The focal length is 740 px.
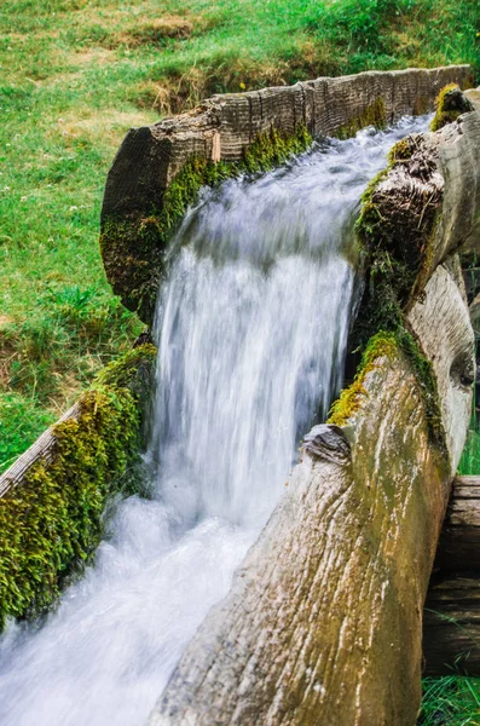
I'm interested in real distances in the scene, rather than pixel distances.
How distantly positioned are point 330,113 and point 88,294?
6.99 ft

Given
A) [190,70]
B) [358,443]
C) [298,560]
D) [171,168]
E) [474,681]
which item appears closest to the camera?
[298,560]

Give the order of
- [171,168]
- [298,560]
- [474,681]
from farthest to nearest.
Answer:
[171,168] → [474,681] → [298,560]

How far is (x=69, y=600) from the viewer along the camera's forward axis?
2678 millimetres

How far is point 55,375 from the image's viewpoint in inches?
189

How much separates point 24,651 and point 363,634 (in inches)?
48.0

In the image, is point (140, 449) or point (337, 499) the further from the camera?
point (140, 449)

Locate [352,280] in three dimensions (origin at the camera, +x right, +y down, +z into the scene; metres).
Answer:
(0.47, -0.35, 3.08)

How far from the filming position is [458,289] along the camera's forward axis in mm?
3992

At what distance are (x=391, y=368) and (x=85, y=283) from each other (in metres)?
3.62

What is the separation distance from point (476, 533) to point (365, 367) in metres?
0.90

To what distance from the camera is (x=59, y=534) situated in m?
2.69

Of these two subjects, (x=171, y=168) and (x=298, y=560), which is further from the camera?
(x=171, y=168)

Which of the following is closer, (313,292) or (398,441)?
(398,441)

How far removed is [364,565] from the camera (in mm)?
2004

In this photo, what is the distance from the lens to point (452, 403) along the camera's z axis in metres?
3.50

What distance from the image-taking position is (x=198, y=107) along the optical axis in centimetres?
371

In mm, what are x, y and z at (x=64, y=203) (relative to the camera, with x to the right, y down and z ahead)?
(-1691, -1534, 7121)

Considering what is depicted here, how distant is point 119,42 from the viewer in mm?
12008

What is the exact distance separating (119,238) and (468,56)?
8219mm

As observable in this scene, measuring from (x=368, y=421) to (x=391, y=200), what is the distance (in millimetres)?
944

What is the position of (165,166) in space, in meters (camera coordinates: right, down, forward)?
(-0.34, -0.90, 3.39)

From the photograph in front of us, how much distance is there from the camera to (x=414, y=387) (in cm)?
282
